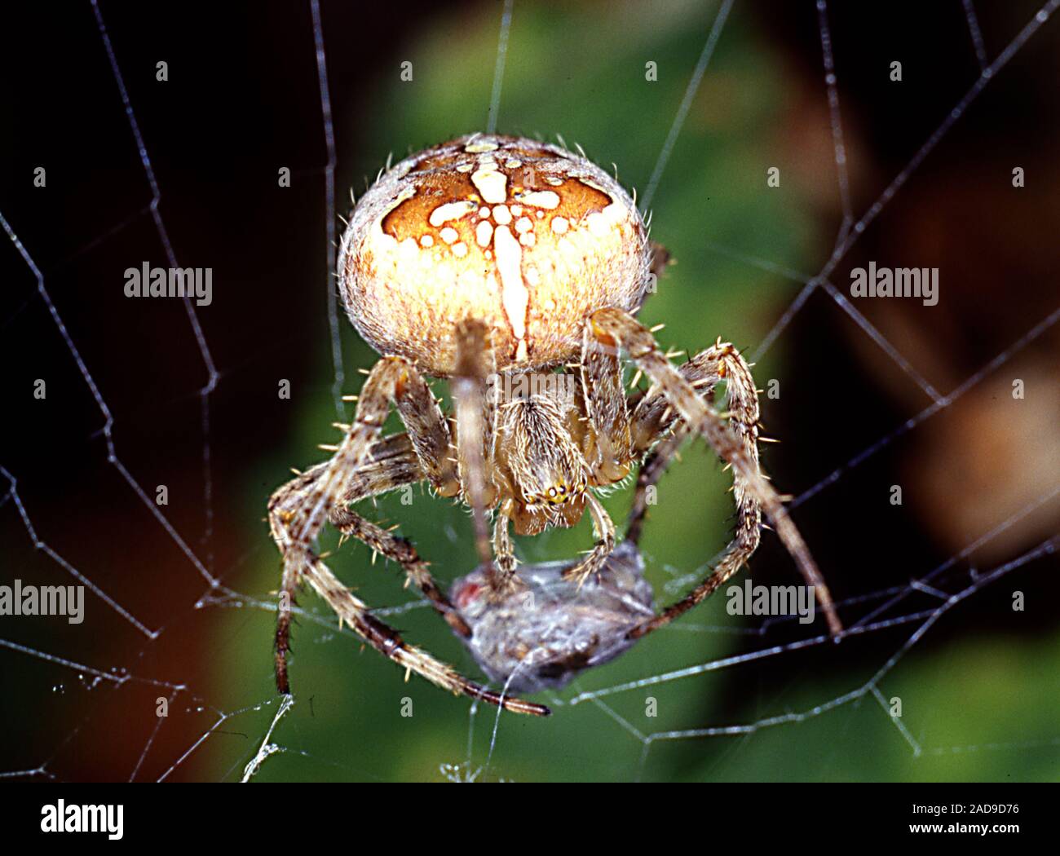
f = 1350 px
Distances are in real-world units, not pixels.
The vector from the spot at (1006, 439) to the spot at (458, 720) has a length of 3 centimeters.
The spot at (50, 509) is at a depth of 6 centimeters.
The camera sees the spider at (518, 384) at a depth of 5 centimeters.
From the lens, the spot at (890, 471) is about 6 centimeters away.
